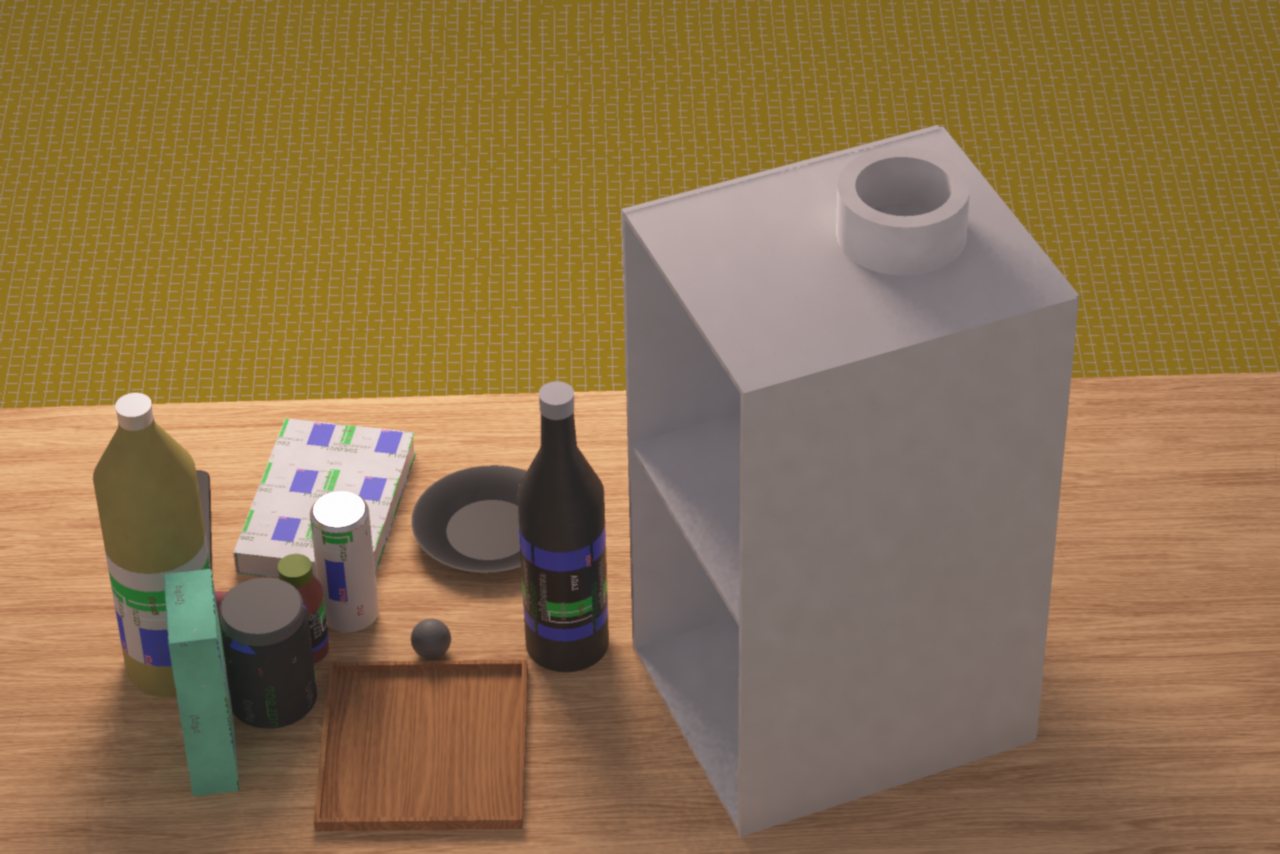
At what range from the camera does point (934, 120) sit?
4793mm

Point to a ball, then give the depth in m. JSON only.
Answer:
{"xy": [430, 638], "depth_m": 2.937}

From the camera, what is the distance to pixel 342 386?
4.373 meters

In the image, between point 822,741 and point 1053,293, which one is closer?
point 1053,293

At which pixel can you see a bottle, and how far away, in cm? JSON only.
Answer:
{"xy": [147, 535], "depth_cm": 279.7}

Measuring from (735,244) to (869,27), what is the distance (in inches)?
95.86

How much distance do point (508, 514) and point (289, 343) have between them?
1404 mm

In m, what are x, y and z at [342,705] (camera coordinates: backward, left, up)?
(-2.916, 0.265, -0.248)

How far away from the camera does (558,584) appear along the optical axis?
9.425 ft

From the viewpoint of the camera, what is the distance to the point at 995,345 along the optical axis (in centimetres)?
253.6

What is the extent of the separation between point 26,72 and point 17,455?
185.9 cm

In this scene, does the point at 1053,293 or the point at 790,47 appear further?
the point at 790,47

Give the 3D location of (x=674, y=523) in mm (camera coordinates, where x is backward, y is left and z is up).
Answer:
(-2877, -30, -85)

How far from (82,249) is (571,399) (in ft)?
6.503

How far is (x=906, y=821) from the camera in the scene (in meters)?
2.809

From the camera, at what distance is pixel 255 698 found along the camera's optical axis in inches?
112.93

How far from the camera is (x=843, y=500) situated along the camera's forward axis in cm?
258.0

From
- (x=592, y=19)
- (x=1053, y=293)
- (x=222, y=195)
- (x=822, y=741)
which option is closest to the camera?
(x=1053, y=293)

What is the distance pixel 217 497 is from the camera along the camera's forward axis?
10.254ft
